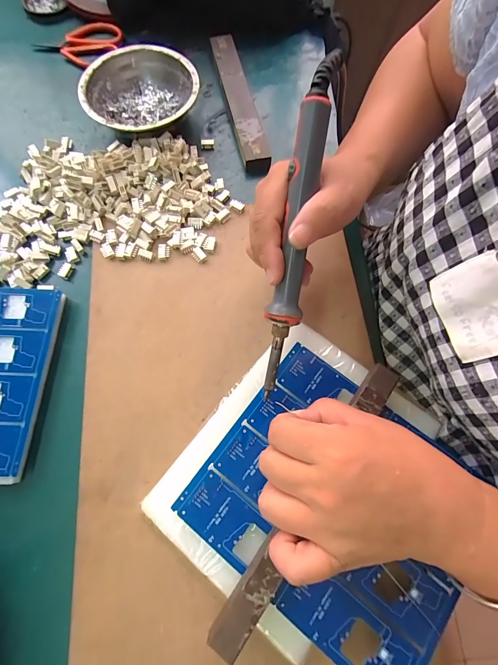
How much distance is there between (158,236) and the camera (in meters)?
0.320

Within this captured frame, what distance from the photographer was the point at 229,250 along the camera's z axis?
12.70 inches

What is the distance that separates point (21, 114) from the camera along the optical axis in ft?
1.187

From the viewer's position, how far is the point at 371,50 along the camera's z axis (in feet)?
2.101

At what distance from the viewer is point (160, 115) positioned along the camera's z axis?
35.9 centimetres

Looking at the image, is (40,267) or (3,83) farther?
(3,83)

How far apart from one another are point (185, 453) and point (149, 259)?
0.190m

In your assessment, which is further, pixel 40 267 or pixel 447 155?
pixel 40 267

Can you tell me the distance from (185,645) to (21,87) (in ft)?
1.932

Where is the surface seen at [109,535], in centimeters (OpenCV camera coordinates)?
(-10.9, 15.9, 23.9)

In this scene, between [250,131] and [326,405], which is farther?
[250,131]

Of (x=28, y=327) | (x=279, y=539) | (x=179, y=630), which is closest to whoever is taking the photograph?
(x=279, y=539)

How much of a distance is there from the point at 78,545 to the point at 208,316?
21.1 centimetres

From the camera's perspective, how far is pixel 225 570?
22.0 cm

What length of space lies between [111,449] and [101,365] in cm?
7.4

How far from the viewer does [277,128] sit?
1.239 ft

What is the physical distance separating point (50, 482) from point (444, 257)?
343mm

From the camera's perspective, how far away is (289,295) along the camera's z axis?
211 millimetres

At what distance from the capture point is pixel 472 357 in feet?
0.601

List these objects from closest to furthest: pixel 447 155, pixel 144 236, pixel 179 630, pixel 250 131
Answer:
pixel 447 155 < pixel 179 630 < pixel 144 236 < pixel 250 131

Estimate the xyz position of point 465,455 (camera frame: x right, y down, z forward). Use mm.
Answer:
(182, 103, 256)

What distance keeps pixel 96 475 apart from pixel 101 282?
0.581 feet

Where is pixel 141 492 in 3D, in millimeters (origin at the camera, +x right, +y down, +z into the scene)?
(-87, 130, 248)
